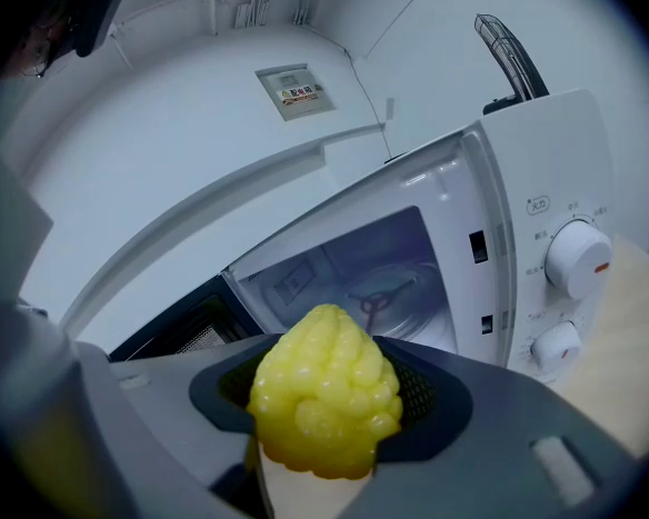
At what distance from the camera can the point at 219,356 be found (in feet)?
0.233

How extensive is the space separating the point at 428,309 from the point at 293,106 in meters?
1.406

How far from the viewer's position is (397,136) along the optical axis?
1147 mm

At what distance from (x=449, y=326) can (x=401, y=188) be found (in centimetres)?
19.4

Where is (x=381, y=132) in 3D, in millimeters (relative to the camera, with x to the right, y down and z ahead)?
(482, -1089, 1188)

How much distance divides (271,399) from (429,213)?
0.466ft

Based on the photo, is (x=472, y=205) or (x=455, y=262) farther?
(x=455, y=262)

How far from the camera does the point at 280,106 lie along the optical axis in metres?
0.896

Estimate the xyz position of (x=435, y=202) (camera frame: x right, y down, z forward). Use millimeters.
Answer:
(72, -37, 94)

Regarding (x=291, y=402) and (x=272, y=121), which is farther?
(x=272, y=121)

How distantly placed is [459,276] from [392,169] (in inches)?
3.67

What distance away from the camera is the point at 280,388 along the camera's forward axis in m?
0.070

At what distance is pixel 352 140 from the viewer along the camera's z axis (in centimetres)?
110.9

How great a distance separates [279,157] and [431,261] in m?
1.071

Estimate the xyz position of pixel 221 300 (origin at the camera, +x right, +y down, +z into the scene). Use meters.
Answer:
(-0.173, 0.069, 0.255)

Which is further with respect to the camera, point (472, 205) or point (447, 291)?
point (447, 291)

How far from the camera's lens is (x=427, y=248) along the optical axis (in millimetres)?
354

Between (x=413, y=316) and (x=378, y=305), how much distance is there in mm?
86

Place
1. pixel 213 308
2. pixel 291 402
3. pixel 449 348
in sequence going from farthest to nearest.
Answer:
1. pixel 213 308
2. pixel 449 348
3. pixel 291 402

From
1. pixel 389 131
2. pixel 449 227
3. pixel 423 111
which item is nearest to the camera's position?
pixel 449 227

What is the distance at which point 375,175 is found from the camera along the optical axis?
0.104 meters

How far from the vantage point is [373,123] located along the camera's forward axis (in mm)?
1119

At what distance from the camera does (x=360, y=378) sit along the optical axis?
0.075 m
